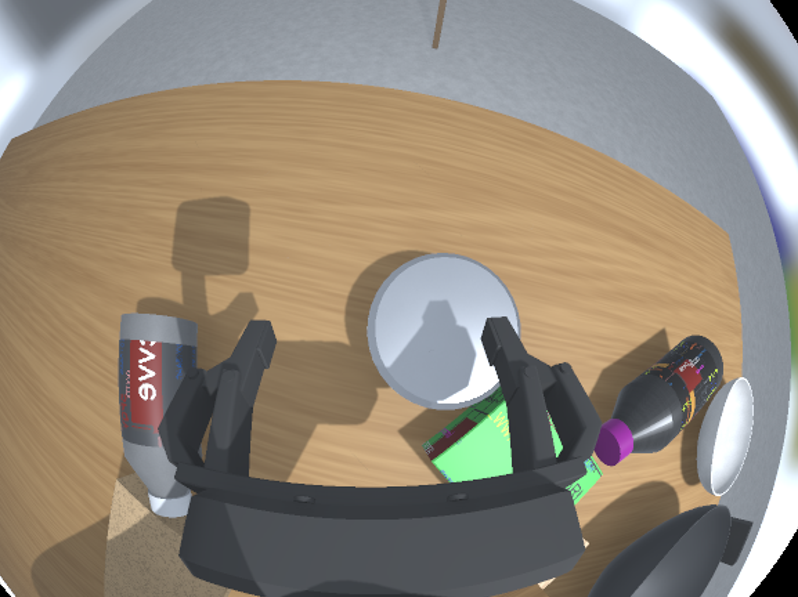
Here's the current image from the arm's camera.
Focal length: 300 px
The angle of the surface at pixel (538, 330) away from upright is 90°.
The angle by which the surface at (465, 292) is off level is 0°.
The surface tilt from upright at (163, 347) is 41°.
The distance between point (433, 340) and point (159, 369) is 14.9 cm.
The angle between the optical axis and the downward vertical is 13°.
